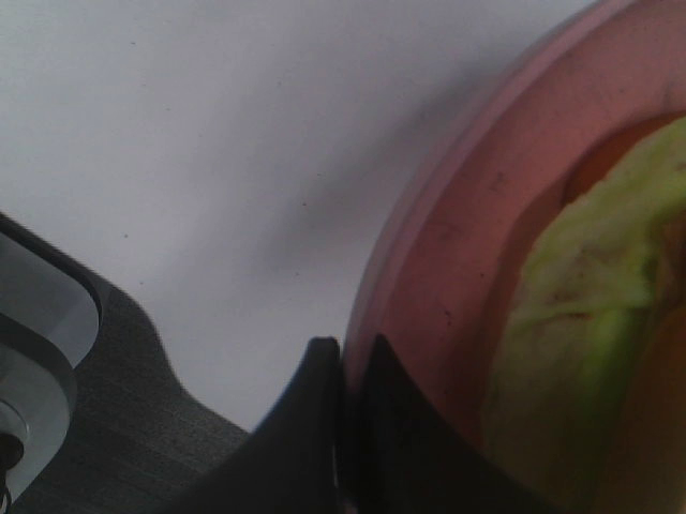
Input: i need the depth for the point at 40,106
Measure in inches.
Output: 8.1 inches
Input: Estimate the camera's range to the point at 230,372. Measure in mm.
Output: 255 millimetres
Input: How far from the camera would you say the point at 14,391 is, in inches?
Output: 16.3 inches
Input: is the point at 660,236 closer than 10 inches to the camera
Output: yes
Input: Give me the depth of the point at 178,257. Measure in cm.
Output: 23.4 centimetres
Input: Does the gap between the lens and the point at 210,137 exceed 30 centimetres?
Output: no
